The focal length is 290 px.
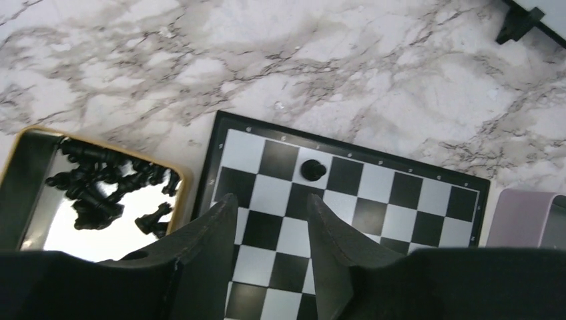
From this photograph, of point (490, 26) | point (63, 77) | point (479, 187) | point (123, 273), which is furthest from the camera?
point (490, 26)

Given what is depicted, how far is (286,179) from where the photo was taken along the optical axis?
25.8 centimetres

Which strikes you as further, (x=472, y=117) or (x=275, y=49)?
(x=472, y=117)

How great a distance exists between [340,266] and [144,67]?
259mm

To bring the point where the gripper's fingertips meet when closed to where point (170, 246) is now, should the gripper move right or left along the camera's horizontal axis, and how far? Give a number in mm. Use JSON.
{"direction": "left", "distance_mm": 25}

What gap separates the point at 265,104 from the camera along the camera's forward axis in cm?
27.3

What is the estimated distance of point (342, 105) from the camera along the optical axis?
28.5cm

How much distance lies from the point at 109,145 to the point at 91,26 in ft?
0.406

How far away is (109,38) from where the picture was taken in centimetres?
25.1

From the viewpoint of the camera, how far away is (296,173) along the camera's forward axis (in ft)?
0.851

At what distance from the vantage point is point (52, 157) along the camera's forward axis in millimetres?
238

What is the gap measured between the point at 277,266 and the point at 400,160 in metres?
0.152

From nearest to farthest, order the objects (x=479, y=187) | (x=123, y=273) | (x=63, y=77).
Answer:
(x=123, y=273), (x=63, y=77), (x=479, y=187)

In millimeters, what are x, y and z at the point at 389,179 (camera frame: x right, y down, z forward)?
(98, 16, 274)

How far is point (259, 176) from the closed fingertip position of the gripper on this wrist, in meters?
0.107

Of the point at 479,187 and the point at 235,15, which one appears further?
the point at 479,187

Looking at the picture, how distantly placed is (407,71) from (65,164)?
331 millimetres

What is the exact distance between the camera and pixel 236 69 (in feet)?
0.882

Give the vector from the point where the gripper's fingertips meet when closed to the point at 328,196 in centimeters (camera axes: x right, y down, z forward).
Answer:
(4.6, 1.1, 11.5)

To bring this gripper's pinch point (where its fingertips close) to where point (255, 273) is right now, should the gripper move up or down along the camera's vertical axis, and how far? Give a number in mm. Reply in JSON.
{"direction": "down", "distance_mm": 77}

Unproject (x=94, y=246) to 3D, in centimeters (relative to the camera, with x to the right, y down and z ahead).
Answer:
(-16.4, 7.1, 24.5)

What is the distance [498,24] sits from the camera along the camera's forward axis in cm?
31.6

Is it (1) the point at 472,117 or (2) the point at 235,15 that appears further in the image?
(1) the point at 472,117

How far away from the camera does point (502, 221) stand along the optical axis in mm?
300

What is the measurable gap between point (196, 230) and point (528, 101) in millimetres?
388

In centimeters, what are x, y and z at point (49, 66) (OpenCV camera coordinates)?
(-20.1, -8.3, 24.3)
